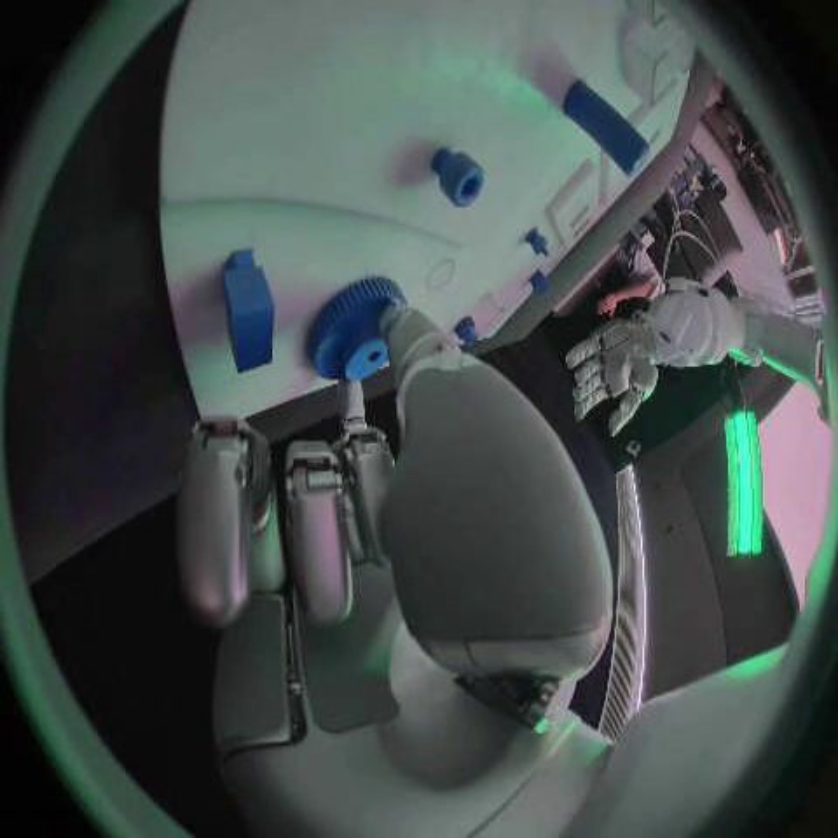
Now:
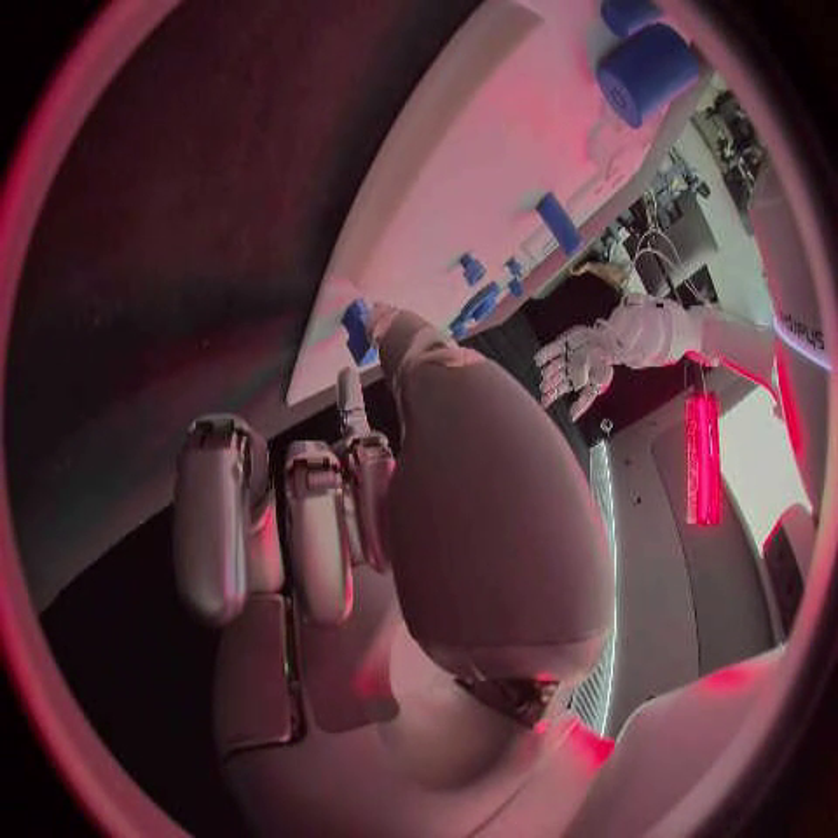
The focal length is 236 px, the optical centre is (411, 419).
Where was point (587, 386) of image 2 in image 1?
[630, 391]
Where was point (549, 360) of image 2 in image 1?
[582, 361]
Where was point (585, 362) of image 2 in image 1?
[625, 362]
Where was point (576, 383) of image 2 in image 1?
[615, 388]
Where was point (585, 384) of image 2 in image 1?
[627, 389]
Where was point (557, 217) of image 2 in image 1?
[587, 103]
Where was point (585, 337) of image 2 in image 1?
[623, 332]
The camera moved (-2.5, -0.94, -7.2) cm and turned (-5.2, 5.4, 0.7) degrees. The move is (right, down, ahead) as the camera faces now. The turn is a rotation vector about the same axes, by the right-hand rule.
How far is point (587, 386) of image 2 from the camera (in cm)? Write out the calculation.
In image 1: (630, 391)
Lens distortion: too large to triangulate
Depth ≈ 35.6 cm
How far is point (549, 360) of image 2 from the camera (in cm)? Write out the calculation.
In image 1: (582, 361)
Lens distortion: too large to triangulate
Depth ≈ 38.6 cm
